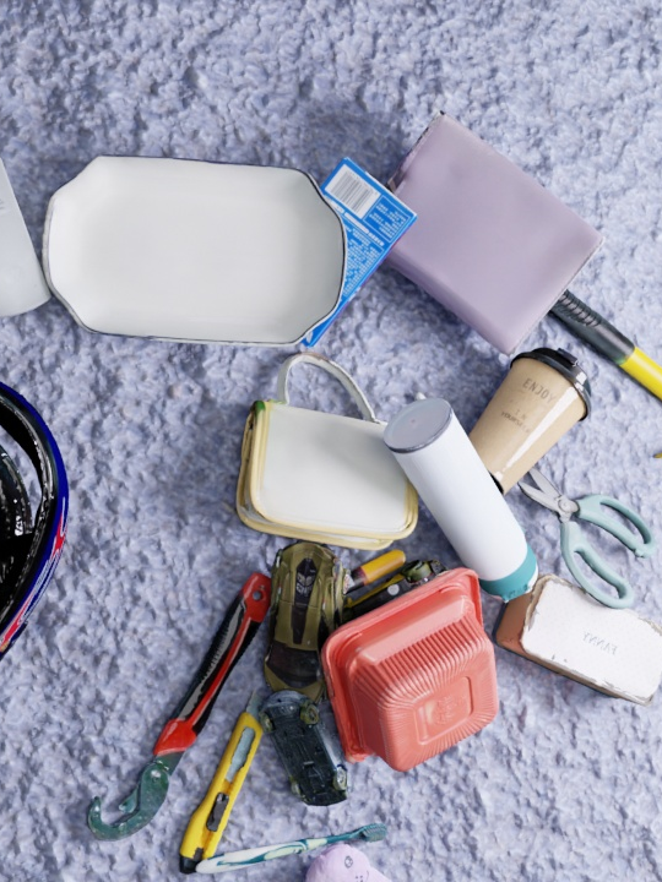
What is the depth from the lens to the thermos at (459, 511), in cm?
105.2
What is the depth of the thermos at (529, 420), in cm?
109.4
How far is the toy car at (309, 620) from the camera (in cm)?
102.3
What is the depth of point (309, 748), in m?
1.01
